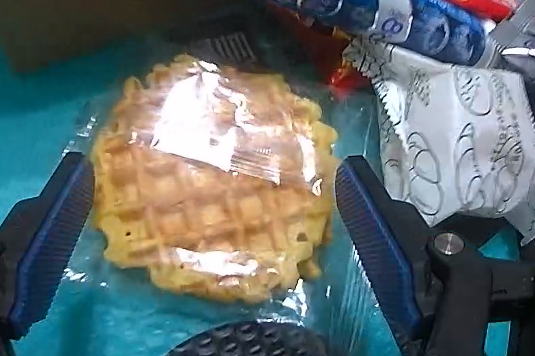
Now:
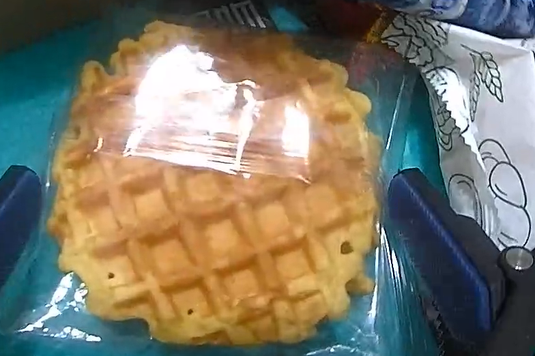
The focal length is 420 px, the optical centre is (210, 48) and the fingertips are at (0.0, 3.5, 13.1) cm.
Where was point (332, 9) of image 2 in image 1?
[310, 34]
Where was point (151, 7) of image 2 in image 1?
[172, 30]
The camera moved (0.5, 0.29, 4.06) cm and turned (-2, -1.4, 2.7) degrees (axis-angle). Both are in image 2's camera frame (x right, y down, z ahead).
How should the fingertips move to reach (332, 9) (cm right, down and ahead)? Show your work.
In image 1: (310, 34)
Lens distortion: too large to triangulate
Depth ~ 13.6 cm
Right of the camera ~ 4.1 cm
Down from the camera ~ -1.3 cm
Offset = (right, down, depth) - fingertips = (4.1, -1.3, 13.6) - (0.0, 3.5, 13.1) = (4.1, -4.8, 0.5) cm
Between the fingers? no
